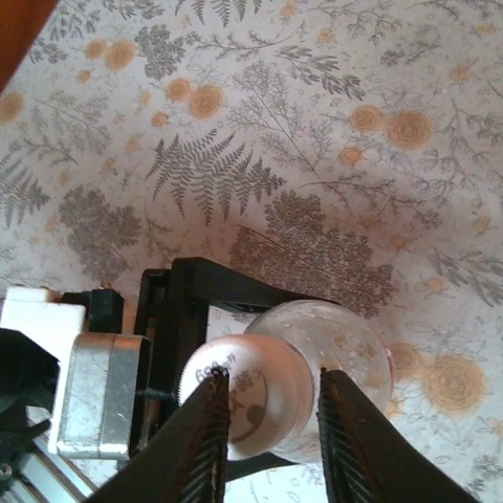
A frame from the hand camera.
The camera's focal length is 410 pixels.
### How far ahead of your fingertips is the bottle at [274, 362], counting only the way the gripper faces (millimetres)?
Close to 7 millimeters.

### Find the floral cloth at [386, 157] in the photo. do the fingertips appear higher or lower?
In the photo, the fingertips appear lower than the floral cloth at [386, 157].

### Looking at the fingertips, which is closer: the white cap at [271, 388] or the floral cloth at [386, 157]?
The answer is the white cap.

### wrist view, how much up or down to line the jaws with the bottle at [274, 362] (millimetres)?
3 millimeters up.

